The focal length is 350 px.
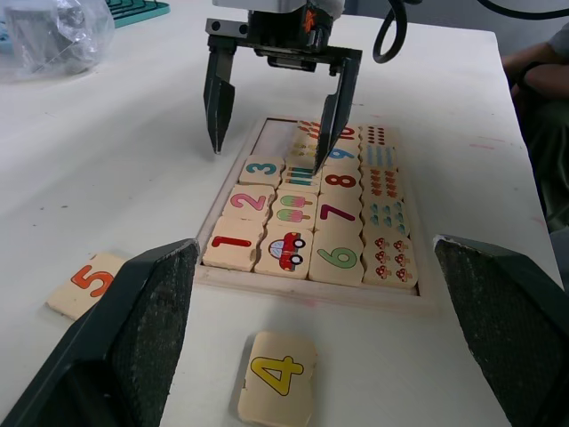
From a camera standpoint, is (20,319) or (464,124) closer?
(20,319)

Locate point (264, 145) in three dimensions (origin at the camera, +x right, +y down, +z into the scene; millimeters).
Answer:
(-18, -55, 283)

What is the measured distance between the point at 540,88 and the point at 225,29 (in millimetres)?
867

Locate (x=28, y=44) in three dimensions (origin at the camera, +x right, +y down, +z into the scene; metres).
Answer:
(-0.279, -0.182, 0.368)

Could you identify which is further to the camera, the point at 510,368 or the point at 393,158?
the point at 393,158

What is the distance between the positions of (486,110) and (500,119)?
0.071 ft

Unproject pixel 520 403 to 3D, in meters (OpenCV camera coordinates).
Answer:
(0.046, 0.037, 0.068)

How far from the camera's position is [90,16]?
37.7 cm

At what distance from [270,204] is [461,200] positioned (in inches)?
5.25

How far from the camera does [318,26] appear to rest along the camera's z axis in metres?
0.211

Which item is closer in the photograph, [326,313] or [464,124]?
[326,313]

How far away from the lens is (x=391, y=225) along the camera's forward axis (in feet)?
0.694

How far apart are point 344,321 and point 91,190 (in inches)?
7.20

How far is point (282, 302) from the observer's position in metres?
0.169

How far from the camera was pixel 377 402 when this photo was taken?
13.5cm

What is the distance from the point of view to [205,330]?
15.5 centimetres

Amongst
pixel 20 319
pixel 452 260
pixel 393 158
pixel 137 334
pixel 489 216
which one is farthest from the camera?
pixel 393 158

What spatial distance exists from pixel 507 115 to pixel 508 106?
2.8 cm

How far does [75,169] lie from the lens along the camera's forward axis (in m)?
0.247

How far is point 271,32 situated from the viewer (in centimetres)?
21.3

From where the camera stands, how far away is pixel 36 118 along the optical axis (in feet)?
0.994

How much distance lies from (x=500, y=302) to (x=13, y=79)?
1.583ft

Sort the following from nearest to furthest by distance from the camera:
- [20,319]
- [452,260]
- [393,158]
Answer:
[452,260]
[20,319]
[393,158]
